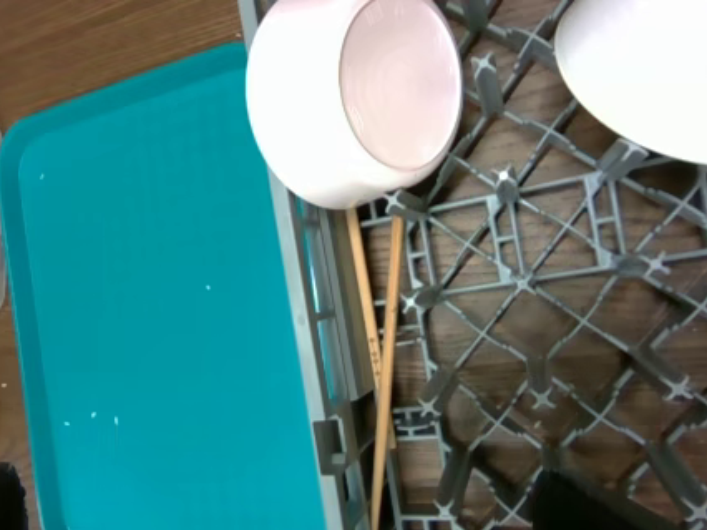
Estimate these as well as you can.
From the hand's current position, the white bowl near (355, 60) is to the right.
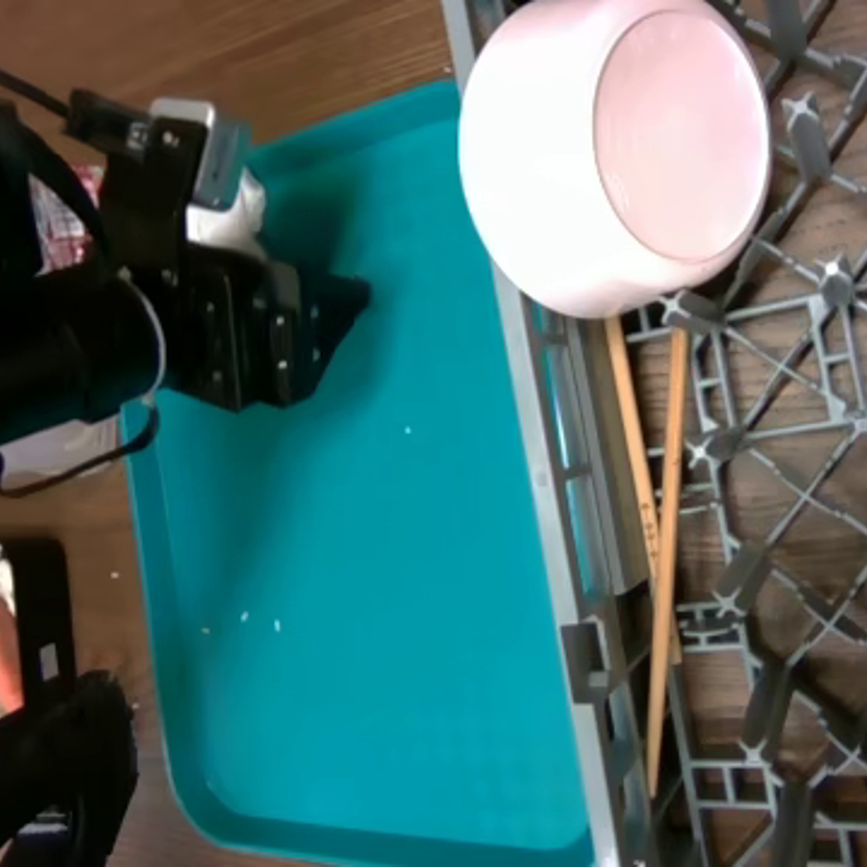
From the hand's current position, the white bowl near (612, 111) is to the right.
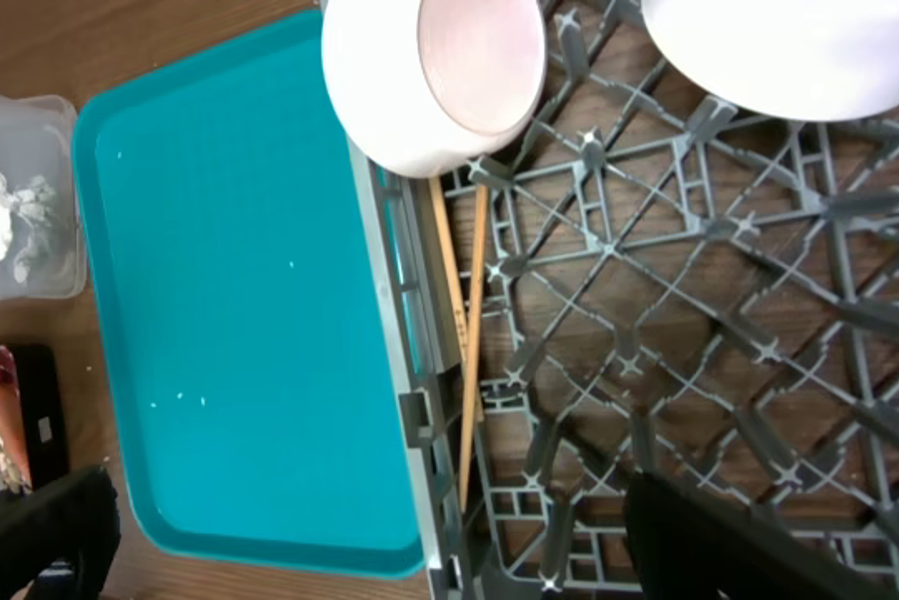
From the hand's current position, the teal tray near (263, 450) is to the left.
